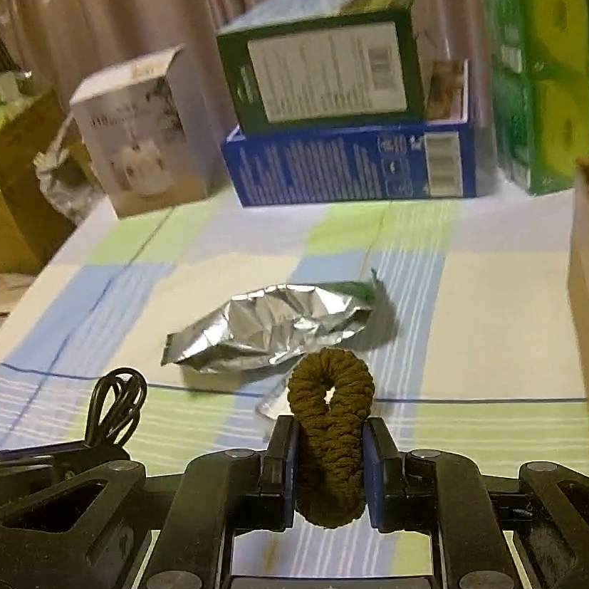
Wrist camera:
Estimate the width of the silver foil bag at 269,326: is it above 0.1 meters?

No

If the robot picked up the cardboard box at 404,159, would it need to carry it left or right to reach the silver foil bag at 269,326?

left

If the silver foil bag at 269,326 is your reference, is the cardboard box at 404,159 up or down in this image?

up

